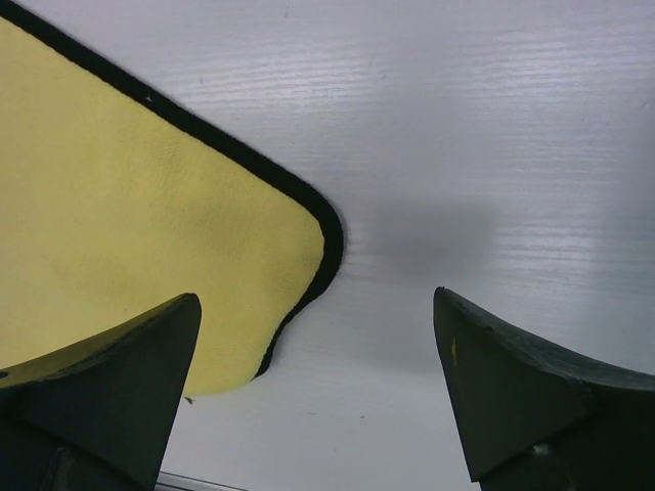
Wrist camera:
[request] From this vantage point, how far off is pixel (292, 404)?
[reply] 24.0 cm
[request] Camera-to-pixel (504, 132) range?
[reply] 16.7 cm
[request] What is the depth separation between pixel (507, 199) and pixel (241, 282), the farther of the two?
[reply] 4.4 cm
[request] Find the depth of pixel (473, 141).
[reply] 17.1 cm
[request] distance from pixel (504, 132) to pixel (507, 199)?
[reply] 2.9 cm
